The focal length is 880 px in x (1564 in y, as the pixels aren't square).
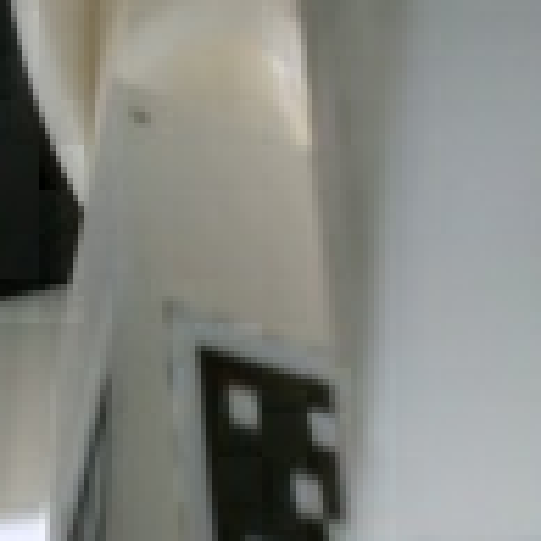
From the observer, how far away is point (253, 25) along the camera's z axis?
0.374 ft

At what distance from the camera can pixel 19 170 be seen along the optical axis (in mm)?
162

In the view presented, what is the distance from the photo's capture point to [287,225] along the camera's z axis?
0.098 meters

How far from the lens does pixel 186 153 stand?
3.84 inches

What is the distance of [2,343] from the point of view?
0.172 meters

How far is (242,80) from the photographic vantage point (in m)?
0.112

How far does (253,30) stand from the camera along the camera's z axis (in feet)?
0.373

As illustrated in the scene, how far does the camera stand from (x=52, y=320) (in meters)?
0.173

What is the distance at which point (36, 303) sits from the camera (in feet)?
0.574
